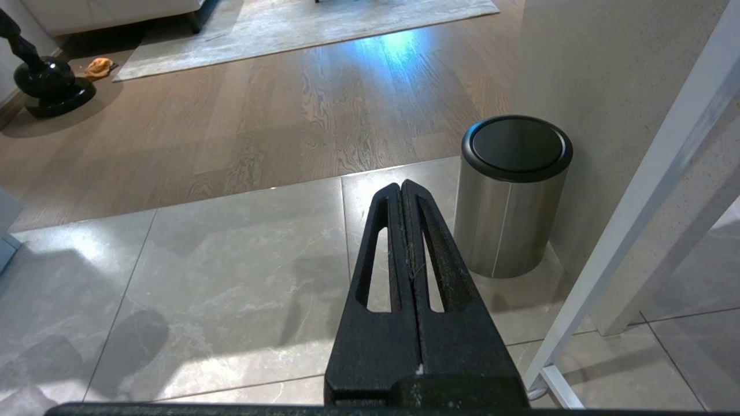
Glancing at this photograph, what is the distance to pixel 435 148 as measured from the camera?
1.16 metres

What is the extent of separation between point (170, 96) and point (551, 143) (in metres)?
1.54

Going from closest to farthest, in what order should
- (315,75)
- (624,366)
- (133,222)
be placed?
(624,366)
(133,222)
(315,75)

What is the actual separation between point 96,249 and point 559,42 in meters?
1.28

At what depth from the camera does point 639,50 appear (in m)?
0.52

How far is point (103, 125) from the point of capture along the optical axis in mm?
1500

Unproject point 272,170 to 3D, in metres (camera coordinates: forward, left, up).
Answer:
(1.190, 0.324, 0.126)

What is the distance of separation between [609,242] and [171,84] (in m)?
1.83

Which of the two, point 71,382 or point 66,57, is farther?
point 66,57

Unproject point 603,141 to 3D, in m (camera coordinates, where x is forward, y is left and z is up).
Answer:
(0.630, -0.392, 0.115)

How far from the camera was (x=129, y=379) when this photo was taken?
2.598 feet

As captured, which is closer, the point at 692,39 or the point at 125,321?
the point at 692,39

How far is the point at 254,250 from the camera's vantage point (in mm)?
982

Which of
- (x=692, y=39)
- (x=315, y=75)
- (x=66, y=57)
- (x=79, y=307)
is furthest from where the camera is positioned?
(x=66, y=57)

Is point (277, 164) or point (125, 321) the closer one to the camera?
point (125, 321)

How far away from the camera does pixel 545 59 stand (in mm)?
781

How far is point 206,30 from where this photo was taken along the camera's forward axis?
2.00m

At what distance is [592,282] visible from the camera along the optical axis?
40.5 cm

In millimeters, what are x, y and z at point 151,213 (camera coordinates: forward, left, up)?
(1123, 675, -12)

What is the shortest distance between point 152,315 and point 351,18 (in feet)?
5.32

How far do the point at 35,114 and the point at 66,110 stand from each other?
0.441ft

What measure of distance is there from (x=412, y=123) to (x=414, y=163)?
0.20m

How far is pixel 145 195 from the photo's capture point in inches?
46.63
